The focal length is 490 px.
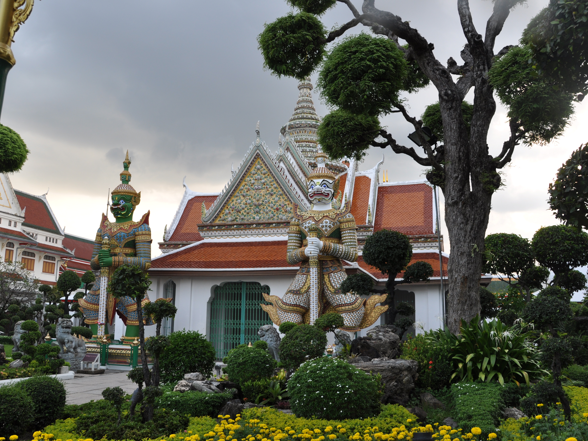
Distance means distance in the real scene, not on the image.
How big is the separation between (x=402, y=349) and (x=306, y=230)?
356 centimetres

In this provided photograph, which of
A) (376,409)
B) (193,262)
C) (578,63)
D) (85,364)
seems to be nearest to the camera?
(578,63)

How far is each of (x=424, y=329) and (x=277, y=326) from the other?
3.84 m

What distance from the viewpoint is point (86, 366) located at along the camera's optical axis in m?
11.6

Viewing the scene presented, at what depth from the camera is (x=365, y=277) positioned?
405 inches

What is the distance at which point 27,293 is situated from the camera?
70.7ft

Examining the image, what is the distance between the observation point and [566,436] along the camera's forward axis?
3843mm

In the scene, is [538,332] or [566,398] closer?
[566,398]

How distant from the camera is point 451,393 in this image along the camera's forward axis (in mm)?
6691

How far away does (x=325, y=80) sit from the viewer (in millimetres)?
8686

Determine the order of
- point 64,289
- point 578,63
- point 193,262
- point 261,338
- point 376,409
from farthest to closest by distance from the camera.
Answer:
point 64,289
point 193,262
point 261,338
point 376,409
point 578,63

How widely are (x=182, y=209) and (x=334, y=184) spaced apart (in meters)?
8.35

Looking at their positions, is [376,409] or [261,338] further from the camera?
[261,338]

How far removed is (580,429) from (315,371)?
8.89 feet

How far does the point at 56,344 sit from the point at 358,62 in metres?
9.14

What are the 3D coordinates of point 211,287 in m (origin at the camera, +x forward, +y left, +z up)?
(14.05, 2.39, -1.94)

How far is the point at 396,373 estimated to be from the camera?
6691 millimetres

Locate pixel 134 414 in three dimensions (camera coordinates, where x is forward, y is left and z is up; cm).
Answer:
(545, 180, -218)

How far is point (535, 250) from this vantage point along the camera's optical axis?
13.8 metres

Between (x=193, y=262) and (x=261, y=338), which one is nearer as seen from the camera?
(x=261, y=338)

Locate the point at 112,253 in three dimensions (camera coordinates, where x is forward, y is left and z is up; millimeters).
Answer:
(12787, 4794, -874)

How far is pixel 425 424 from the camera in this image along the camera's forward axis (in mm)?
5817

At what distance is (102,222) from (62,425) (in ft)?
28.1
